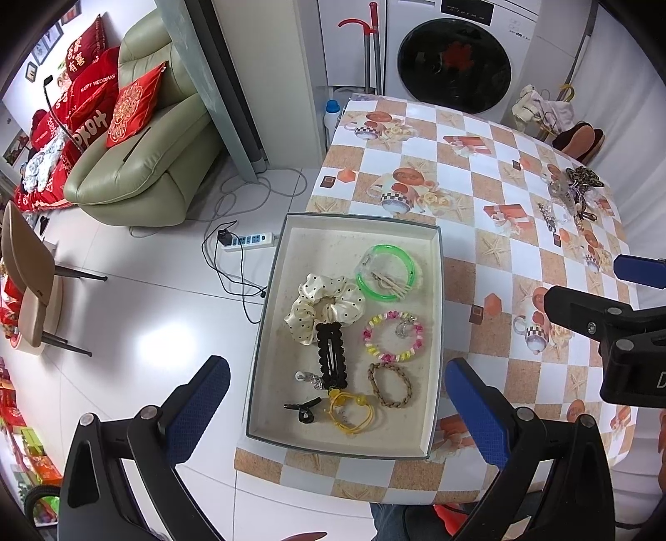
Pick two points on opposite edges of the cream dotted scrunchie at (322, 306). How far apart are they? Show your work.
Physical size ≈ 6.1 cm
Edge pixels: (307, 275), (331, 322)
Size in the image = √((331 − 307)² + (322 − 275)²) = 53 px
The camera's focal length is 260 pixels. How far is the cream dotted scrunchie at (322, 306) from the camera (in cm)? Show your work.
Depth = focal length × physical size ÷ size in the image = 260 × 6.1 ÷ 53 = 29.9 cm
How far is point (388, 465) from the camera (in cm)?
25.3
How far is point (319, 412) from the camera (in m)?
0.281
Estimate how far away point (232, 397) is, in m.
0.827
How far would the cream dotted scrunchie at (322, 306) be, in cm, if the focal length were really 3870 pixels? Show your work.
Depth = focal length × physical size ÷ size in the image = 3870 × 6.1 ÷ 53 = 445.4 cm
